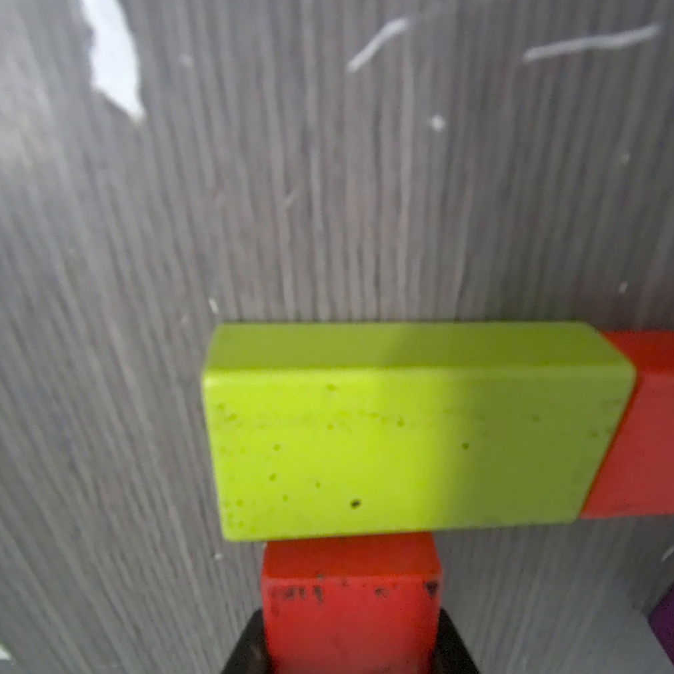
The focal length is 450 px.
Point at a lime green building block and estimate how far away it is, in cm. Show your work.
Pixel: (381, 428)
Endpoints: (208, 432), (614, 429)
Apparent size = √((614 − 208)² + (432 − 429)²) = 406 px
Real size ≈ 5.7 cm
Distance = focal length × real size / apparent size = 450 × 5.7 / 406 = 6.3 cm
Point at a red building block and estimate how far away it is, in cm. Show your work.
Pixel: (349, 592)
Endpoints: (269, 652), (431, 652)
Apparent size = 431 − 269 = 162 px
Real size ≈ 2.7 cm
Distance = focal length × real size / apparent size = 450 × 2.7 / 162 = 7.5 cm
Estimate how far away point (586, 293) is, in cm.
7.0
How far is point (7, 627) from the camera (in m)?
0.096
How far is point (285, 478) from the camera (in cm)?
6.4
